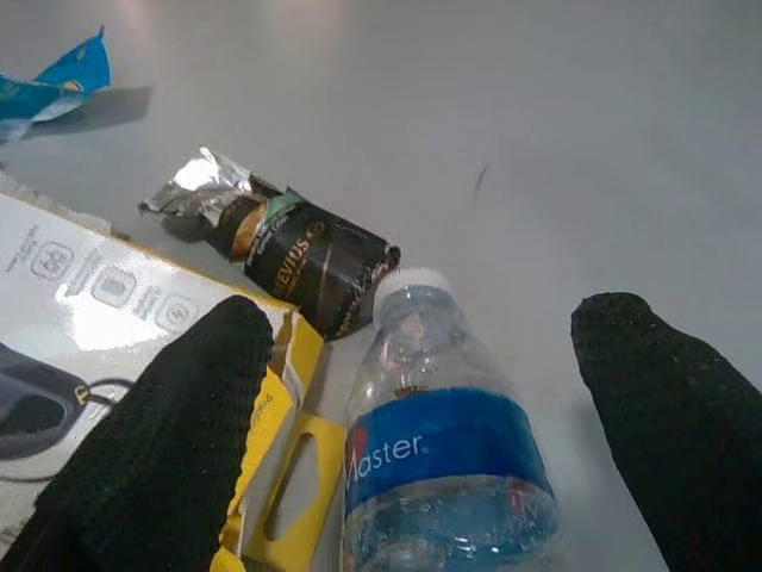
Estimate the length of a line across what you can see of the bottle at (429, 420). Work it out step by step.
Real size ≈ 4.9 cm
Opposite edges: (348, 420), (528, 420)
Size in pixels = 528 - 348 = 180 px
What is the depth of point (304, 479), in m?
0.149
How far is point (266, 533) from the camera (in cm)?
13.8
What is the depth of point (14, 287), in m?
0.149
